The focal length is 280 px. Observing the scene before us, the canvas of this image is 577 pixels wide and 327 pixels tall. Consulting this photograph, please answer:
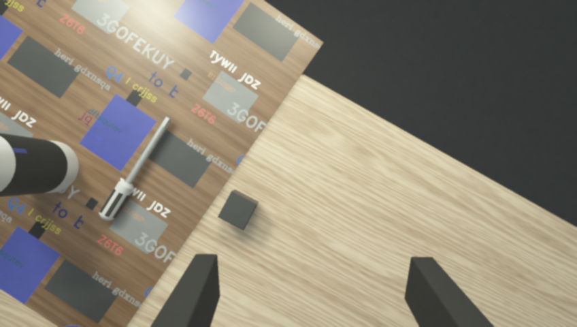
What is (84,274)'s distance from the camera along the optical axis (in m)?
0.278

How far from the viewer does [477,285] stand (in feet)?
0.992

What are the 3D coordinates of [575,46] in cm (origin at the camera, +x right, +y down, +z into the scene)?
(133.5, -54.2, 129.4)

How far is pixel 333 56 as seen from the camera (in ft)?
4.030

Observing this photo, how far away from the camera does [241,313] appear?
0.287 meters

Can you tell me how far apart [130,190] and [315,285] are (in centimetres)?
21.1

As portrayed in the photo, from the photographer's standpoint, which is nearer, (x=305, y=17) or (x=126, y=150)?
(x=126, y=150)

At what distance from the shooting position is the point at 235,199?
0.865 ft

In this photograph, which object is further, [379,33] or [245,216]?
[379,33]

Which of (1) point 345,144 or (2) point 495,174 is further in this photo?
(2) point 495,174

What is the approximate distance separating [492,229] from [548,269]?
77 mm

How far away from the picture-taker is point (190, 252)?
0.287 metres

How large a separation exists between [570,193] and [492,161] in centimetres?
39.2

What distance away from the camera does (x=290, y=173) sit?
0.969 ft

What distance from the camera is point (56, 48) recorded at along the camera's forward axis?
285mm

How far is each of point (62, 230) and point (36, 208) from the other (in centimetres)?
3.4

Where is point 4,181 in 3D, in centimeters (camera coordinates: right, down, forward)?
(-21.1, 1.3, 20.7)
